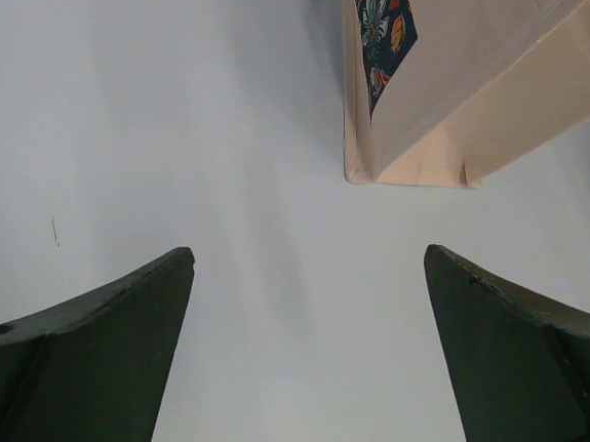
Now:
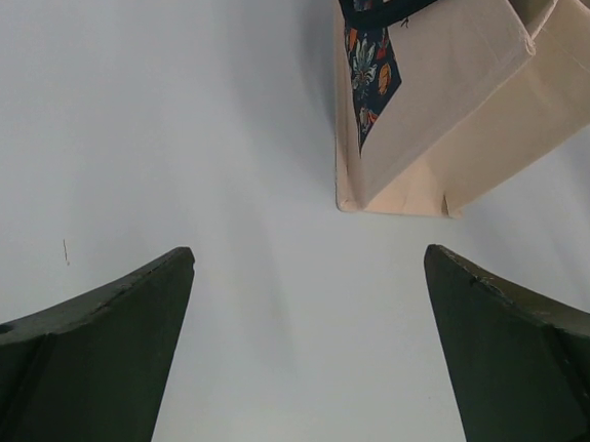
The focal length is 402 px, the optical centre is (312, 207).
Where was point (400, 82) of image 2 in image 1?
[416, 37]
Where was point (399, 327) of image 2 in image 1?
[412, 307]
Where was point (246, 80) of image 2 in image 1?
[245, 38]
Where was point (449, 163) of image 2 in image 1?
[471, 129]
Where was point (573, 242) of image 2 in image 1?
out of view
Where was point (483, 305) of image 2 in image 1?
on the gripper
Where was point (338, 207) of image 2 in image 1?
[346, 178]
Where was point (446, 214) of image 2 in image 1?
[465, 185]
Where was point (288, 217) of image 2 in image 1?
[292, 191]
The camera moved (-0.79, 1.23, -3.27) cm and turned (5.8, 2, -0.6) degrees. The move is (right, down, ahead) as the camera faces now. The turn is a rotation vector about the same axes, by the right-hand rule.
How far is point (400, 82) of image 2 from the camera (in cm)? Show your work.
In image 1: (416, 37)
Lens distortion: small
Without the rotation = (416, 37) rotated by (-5.8, -2, 0.6) degrees = (399, 85)
Shift in y = 85 − 82 = 3 px, too small to triangulate
Depth by eye ≈ 32.0 cm
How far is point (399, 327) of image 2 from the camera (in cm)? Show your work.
In image 1: (412, 307)
Lens distortion: small
Without the rotation = (412, 307) rotated by (-5.8, -2, 0.6) degrees = (399, 351)
Shift in y = 351 − 327 = 24 px
Pixels from centre = 351 − 207 = 144 px
Depth = (focal length × move down − pixels from centre × move ahead) / shift = (402 × 1.23 − 144 × (-3.27)) / 24 = (494.46 − (-470.88)) / 24 = 965.34 / 24 = 40.2 cm
